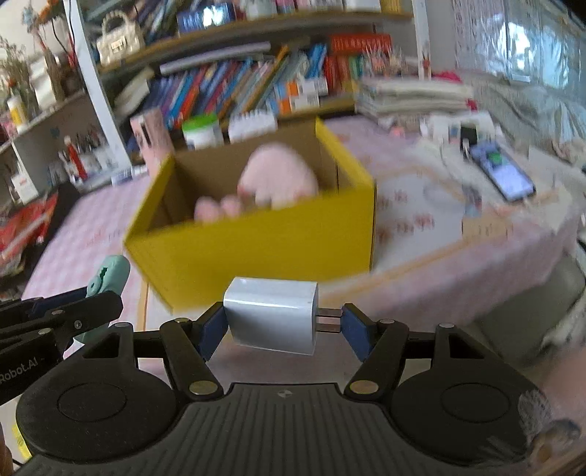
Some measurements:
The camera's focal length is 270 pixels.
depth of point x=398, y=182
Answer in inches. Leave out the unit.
17.4
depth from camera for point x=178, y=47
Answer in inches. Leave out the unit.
22.5
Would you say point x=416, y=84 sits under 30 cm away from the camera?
No.
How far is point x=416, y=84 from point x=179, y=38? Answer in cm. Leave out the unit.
62.2
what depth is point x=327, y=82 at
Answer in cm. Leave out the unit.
73.5
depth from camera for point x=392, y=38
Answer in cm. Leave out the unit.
68.4
